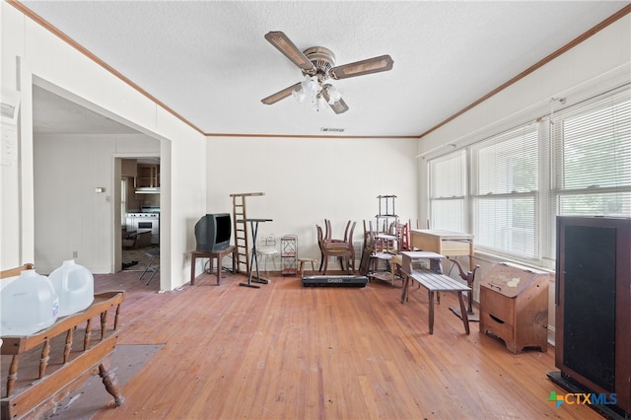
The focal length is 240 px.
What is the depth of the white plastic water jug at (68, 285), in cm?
127.7
